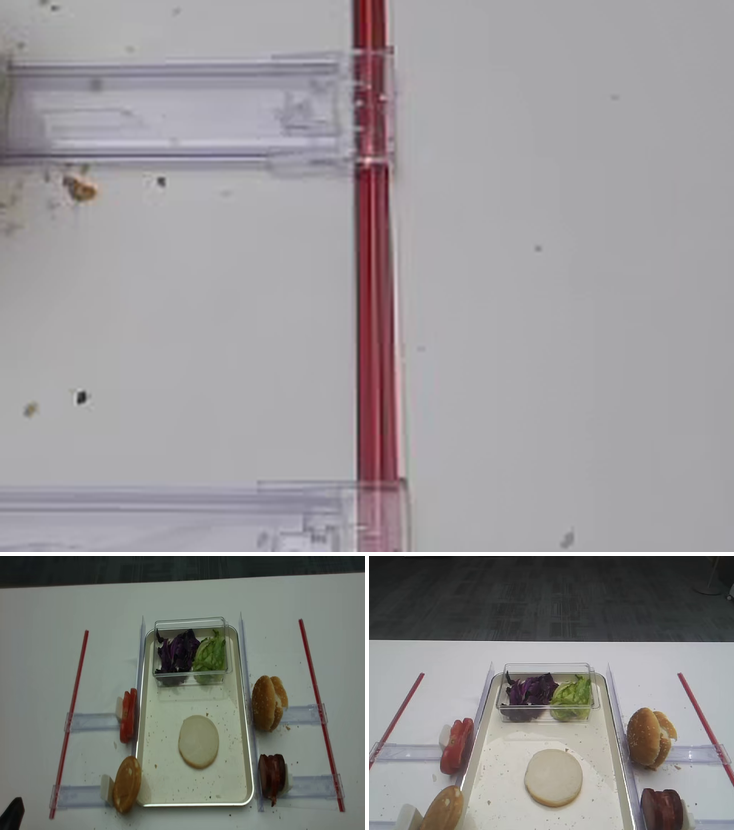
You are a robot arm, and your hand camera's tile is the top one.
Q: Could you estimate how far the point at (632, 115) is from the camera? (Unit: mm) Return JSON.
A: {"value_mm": 409}
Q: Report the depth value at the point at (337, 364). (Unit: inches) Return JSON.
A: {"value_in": 14.6}
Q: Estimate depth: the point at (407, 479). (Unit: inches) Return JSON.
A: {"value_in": 14.1}
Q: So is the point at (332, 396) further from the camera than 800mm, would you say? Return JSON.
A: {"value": false}
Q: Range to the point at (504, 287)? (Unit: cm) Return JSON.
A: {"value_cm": 38.2}
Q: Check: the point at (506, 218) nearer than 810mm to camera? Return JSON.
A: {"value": true}
